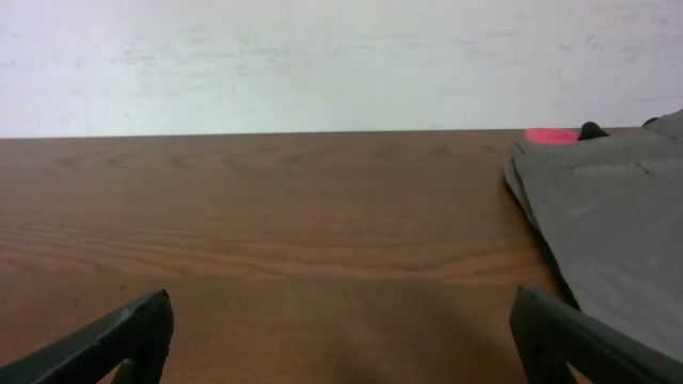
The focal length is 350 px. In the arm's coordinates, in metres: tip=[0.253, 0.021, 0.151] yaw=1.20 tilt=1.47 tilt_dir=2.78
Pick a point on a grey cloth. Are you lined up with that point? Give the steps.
Grey cloth: at (596, 187)
Where the gripper would land if lowered vertically: below the image
Gap right in the image ≈ 0.256 m
Gap up in the image ≈ 0.244 m
Image right, in the arm's axes = (cos(yaw), sin(yaw)) = (cos(1.20), sin(1.20)) = (0.362, 0.932)
Image up, in the arm's axes = (-sin(yaw), cos(yaw)) = (-0.932, 0.362)
Move = gap right · image right + gap up · image up = 0.256 · (0.362, 0.932) + 0.244 · (-0.932, 0.362) = (-0.135, 0.327) m
New position = tip + move = (0.253, 0.021) + (-0.135, 0.327) = (0.118, 0.348) m
Length of the move = √((-0.135)² + 0.327²) = 0.354 m
Lined up (within 0.02 m)? 0.354 ≥ 0.02, so no
